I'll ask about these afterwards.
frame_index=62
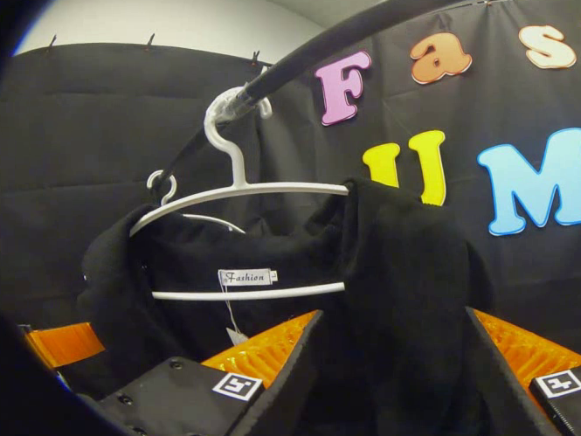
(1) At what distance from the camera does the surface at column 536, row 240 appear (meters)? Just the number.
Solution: 0.540
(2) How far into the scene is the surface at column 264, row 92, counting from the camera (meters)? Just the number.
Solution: 0.189
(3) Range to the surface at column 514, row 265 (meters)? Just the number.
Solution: 0.587
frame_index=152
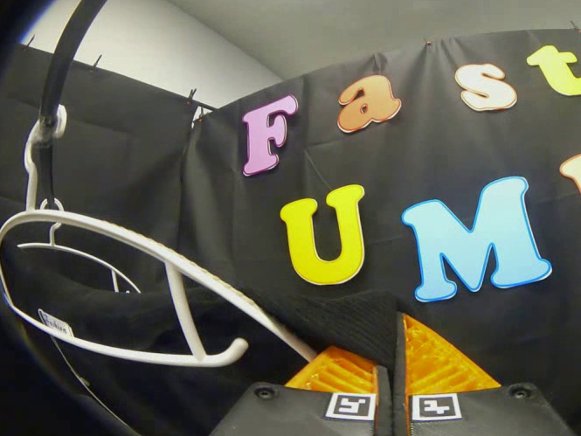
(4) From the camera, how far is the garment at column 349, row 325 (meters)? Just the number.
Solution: 0.120
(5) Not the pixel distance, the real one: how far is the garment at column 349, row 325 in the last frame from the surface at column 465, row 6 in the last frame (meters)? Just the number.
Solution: 2.768
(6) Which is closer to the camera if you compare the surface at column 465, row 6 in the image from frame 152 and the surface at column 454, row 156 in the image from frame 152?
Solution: surface at column 454, row 156 in the image from frame 152
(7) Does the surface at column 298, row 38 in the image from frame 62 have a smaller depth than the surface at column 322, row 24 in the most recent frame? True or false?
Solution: false
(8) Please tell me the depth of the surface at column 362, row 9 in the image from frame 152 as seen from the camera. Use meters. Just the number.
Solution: 1.767
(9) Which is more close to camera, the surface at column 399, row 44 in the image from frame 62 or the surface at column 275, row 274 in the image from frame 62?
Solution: surface at column 275, row 274 in the image from frame 62
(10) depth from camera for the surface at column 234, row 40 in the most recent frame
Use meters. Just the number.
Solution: 2.496
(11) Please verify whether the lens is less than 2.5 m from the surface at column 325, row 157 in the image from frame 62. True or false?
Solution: true
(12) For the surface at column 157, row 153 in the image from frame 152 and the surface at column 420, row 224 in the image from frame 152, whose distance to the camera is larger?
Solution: surface at column 157, row 153 in the image from frame 152
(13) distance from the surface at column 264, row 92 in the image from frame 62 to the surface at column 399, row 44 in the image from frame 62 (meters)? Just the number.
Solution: 1.120
